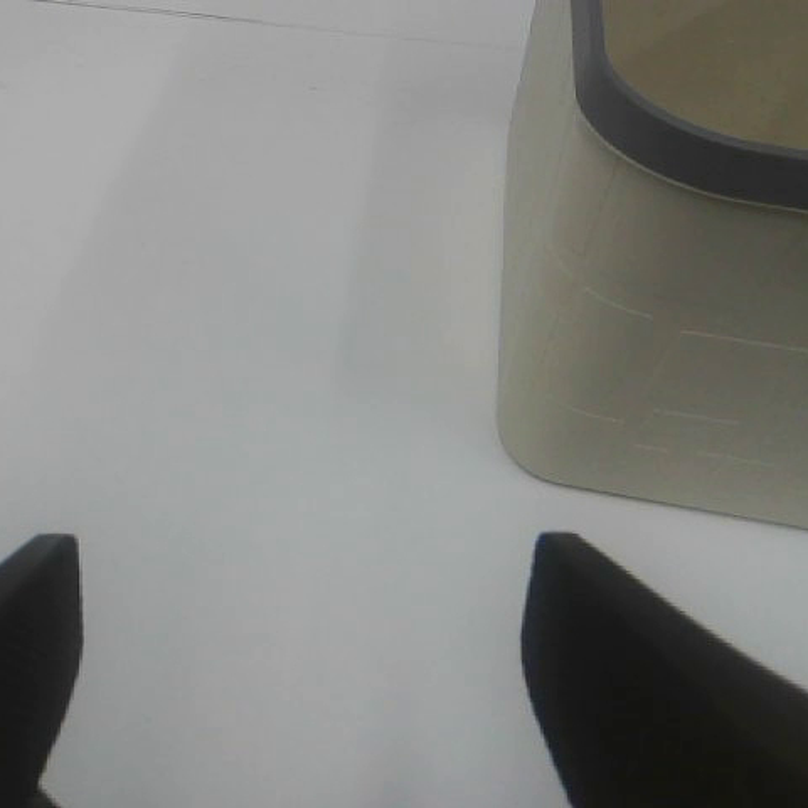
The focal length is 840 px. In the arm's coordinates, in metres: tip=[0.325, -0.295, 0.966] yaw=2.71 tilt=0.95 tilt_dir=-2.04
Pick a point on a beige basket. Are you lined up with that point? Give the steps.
Beige basket: pixel (674, 337)
Going straight down, the gripper lands: below the picture
Gap right in the picture ≈ 0.157 m
Gap up in the picture ≈ 0.152 m
Picture right, in the arm's axes = (cos(yaw), sin(yaw)) = (cos(2.71), sin(2.71)) = (-0.908, 0.418)
Picture up, in the arm's axes = (-sin(yaw), cos(yaw)) = (-0.418, -0.908)
Move = gap right × picture right + gap up × picture up = 0.157 × (-0.908, 0.418) + 0.152 × (-0.418, -0.908) = (-0.206, -0.072) m
New position = tip + move = (0.325, -0.295) + (-0.206, -0.072) = (0.119, -0.367) m
Distance to move = √((-0.206)² + (-0.072)²) = 0.218 m
Lined up (within 0.02 m)? 0.218 ≥ 0.02, so no
